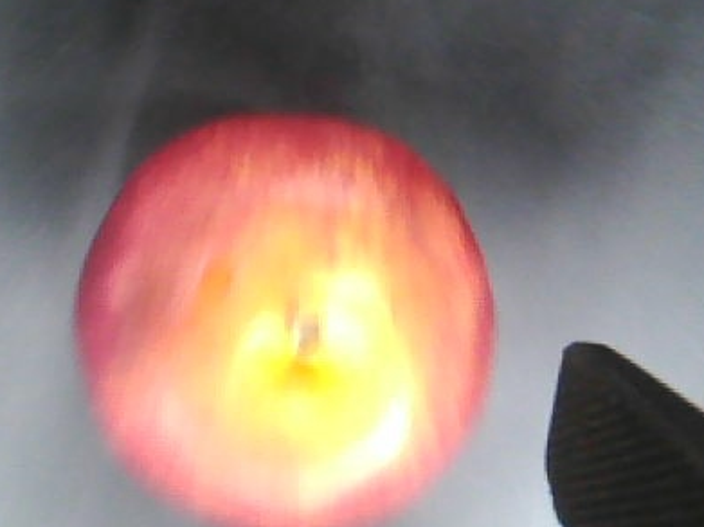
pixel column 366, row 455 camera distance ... 160 millimeters.
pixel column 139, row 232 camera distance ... 162 millimeters.
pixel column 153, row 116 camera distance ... 211 millimeters.
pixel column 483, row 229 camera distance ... 223 millimeters.
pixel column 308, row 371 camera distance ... 154 millimeters.
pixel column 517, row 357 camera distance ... 227 millimeters.
